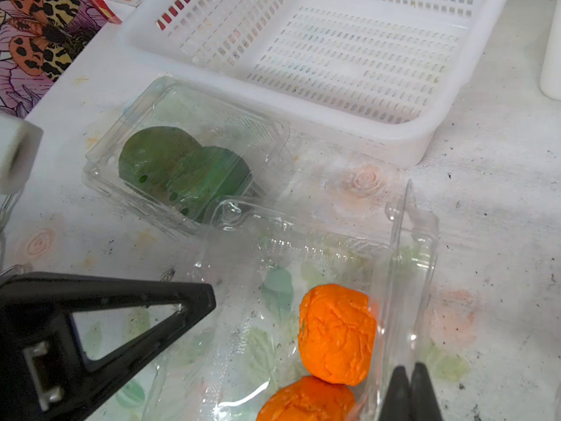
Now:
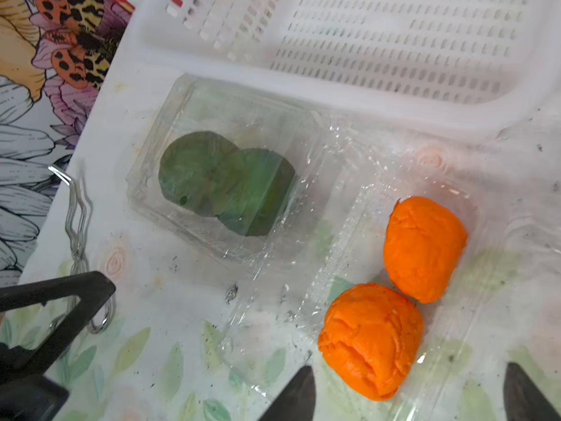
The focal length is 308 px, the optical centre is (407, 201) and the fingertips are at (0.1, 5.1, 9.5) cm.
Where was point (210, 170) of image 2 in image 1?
[173, 158]
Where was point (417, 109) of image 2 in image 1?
[355, 123]
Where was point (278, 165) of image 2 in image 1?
[237, 162]
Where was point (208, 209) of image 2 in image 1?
[164, 191]
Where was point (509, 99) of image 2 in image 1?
[416, 122]
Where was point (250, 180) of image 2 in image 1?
[210, 170]
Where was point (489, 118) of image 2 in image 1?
[402, 134]
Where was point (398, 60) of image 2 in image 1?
[351, 97]
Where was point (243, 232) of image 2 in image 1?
[194, 216]
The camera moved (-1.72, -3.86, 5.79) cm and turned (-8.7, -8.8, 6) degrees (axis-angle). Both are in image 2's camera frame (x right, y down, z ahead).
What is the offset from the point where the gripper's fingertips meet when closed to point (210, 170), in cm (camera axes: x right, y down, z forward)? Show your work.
Match in image 1: (173, 158)
Lens distortion: small
With the camera's turn undone = (173, 158) rotated by (8.7, 8.8, -6) degrees = (230, 137)
Disparity in y = 137 - 170 = -33 px
Pixels from centre = 137 - 201 = -64 px
Depth = (focal length * move down - pixels from centre * move ahead) / disparity = (308 * (-3.86) - (-64) * 5.79) / (-33) = (-1188.88 - (-370.56)) / (-33) = -818.32 / (-33) = 24.8 cm
Right of the camera = (x - centre x) * depth / focal length = (210 - 407) * 24.8 / 308 = -15.9 cm
Down from the camera = (y - centre y) * depth / focal length = (170 - 201) * 24.8 / 308 = -2.5 cm
From the fingertips = (right, down, depth) - fingertips = (-15.9, -2.5, 24.8) - (0.1, 5.1, 9.5) = (-16.0, -7.6, 15.3) cm
Would closing now pinch that exact spot? no
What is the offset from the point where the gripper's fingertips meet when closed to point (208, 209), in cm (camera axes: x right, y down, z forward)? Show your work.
Match in image 1: (164, 191)
Lens distortion: small
With the camera's turn undone = (164, 191) rotated by (8.7, 8.8, -6) degrees = (229, 168)
Disparity in y = 168 - 209 = -41 px
Pixels from centre = 168 - 201 = -33 px
Depth = (focal length * move down - pixels from centre * move ahead) / disparity = (308 * (-3.86) - (-33) * 5.79) / (-41) = (-1188.88 - (-191.07)) / (-41) = -997.81 / (-41) = 24.3 cm
Right of the camera = (x - centre x) * depth / focal length = (208 - 407) * 24.3 / 308 = -15.7 cm
Down from the camera = (y - centre y) * depth / focal length = (209 - 201) * 24.3 / 308 = 0.6 cm
From the fingertips = (right, down, depth) - fingertips = (-15.7, 0.6, 24.3) - (0.1, 5.1, 9.5) = (-15.8, -4.5, 14.8) cm
Would closing now pinch that exact spot? no
